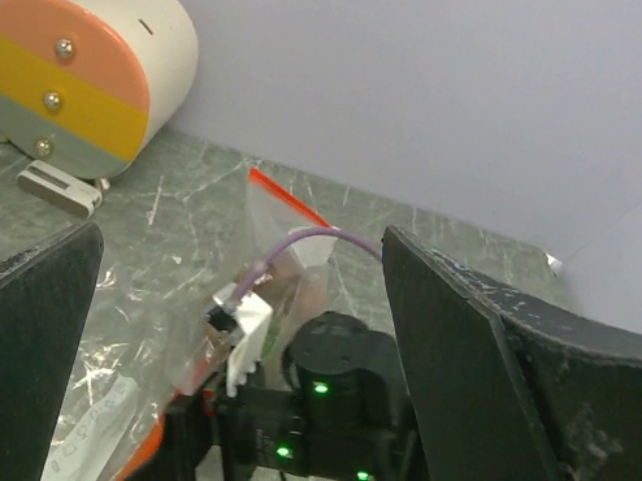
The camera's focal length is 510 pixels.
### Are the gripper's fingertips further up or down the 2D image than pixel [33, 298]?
In the 2D image, the gripper's fingertips appear further up.

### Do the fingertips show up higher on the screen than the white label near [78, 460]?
Yes.

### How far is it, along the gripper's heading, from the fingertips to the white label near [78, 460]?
Roughly 0.009 m.

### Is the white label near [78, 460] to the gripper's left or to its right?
For the white label near [78, 460], it's left.

